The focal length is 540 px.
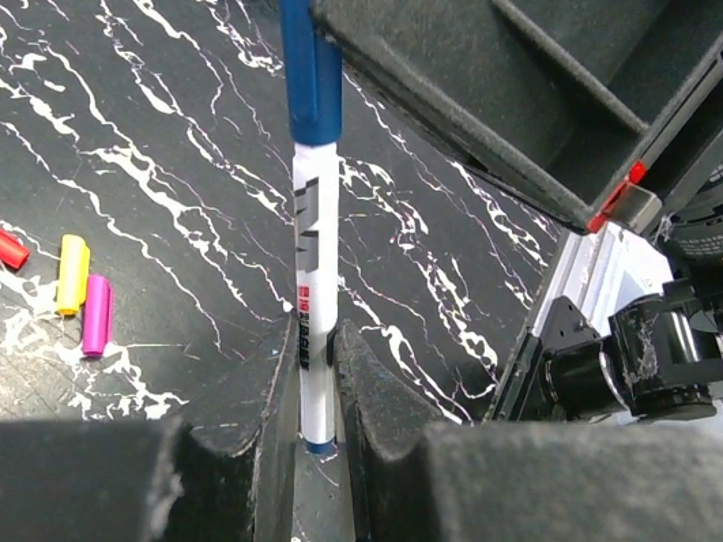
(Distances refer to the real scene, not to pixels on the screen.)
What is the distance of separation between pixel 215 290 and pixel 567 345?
1.146 feet

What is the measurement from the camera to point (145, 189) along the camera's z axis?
1.058 ft

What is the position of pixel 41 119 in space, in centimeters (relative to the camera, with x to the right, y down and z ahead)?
(-18.9, -9.0, 29.9)

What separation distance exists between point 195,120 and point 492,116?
0.981ft

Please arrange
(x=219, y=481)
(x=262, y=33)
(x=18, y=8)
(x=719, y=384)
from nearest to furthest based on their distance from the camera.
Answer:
(x=219, y=481) → (x=18, y=8) → (x=719, y=384) → (x=262, y=33)

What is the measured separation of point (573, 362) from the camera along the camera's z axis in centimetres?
45.8

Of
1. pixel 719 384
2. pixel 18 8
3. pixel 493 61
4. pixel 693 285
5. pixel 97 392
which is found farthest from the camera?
pixel 719 384

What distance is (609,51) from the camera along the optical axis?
124 mm

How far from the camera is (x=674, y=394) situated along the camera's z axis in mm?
387

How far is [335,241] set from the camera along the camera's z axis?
12.3 cm

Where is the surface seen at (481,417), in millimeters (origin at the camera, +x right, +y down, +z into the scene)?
(93, 114, 424)

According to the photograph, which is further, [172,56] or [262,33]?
[262,33]

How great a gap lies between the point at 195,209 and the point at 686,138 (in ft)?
0.911

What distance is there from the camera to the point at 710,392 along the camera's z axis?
1.256 feet

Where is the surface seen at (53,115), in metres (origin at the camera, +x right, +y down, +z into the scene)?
(-0.184, -0.093, 0.304)

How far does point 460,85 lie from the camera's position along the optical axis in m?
0.108

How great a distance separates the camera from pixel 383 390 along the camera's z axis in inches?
3.80

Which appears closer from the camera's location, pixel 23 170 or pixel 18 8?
pixel 23 170

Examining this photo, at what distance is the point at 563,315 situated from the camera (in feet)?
1.774

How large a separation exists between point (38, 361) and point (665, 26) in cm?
27.9

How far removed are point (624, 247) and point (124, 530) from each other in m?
0.742

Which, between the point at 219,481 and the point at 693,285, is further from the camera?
the point at 693,285

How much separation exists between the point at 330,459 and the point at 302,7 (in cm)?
28.9
